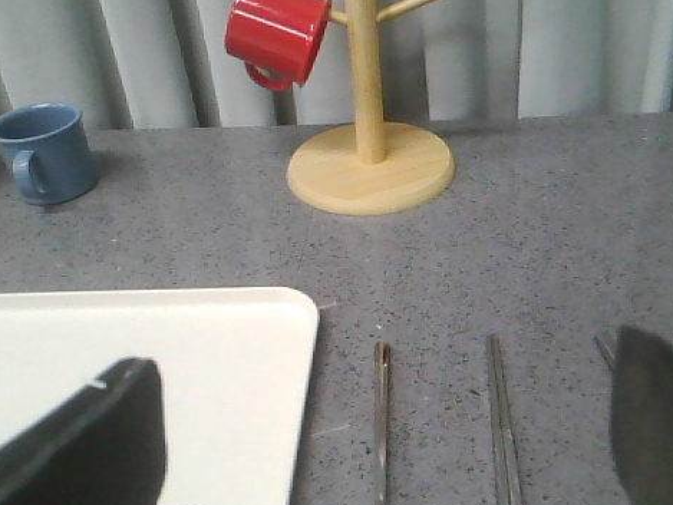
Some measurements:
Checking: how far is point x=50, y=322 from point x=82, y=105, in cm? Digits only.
33.0
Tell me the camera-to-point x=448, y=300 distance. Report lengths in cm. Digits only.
48.0
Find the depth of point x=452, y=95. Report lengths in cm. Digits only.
69.2
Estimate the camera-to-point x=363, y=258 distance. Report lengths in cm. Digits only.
52.7
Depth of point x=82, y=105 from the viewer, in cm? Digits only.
74.9
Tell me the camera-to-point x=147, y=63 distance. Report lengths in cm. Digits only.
70.6
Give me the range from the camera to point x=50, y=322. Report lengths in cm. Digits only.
49.6
